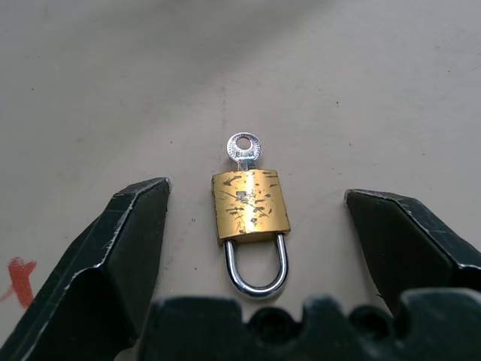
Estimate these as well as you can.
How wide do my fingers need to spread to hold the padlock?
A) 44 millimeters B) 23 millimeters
B)

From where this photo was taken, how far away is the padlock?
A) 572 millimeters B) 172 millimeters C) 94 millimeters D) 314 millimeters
C)

